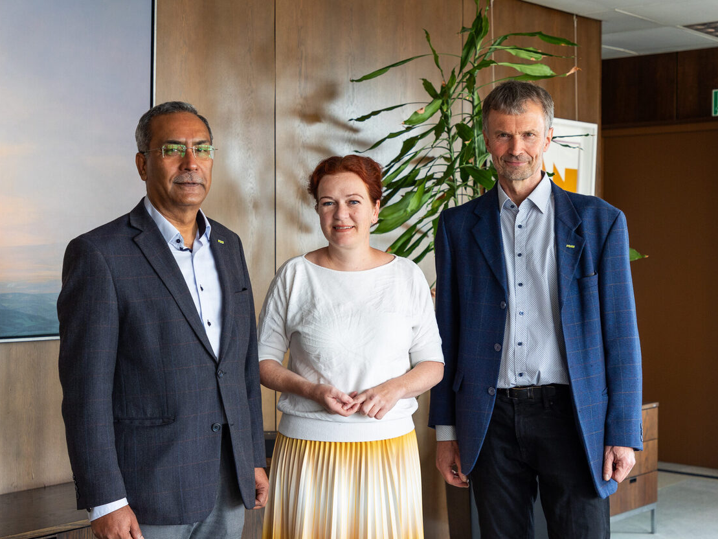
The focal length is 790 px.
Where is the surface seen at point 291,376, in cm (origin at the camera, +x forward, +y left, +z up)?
(220, 19, -30)

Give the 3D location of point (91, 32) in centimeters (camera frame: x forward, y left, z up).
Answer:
(322, 110, 98)

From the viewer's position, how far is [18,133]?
302 cm

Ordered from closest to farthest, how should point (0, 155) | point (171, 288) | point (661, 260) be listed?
point (171, 288) → point (0, 155) → point (661, 260)

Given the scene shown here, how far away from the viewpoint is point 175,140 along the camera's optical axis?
1949 mm

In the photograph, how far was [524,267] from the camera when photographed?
2260 mm

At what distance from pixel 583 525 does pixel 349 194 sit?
1120mm

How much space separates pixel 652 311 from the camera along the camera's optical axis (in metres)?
6.82

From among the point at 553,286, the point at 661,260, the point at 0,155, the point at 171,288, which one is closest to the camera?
the point at 171,288

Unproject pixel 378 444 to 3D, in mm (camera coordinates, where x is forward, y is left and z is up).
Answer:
(2195, -54, -488)

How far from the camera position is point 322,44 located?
413 centimetres

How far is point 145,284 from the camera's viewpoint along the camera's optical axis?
6.04ft

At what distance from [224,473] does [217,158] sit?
2.01 metres

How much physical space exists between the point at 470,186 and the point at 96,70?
74.3 inches

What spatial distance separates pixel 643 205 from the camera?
6.85 meters

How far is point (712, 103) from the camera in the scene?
20.9 feet

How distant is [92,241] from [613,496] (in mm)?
3652

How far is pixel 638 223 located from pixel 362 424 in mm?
5352

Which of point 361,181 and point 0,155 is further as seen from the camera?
point 0,155

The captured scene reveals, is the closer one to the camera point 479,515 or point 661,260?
point 479,515

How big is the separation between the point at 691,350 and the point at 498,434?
4968 millimetres

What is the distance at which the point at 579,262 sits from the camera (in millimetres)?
2184
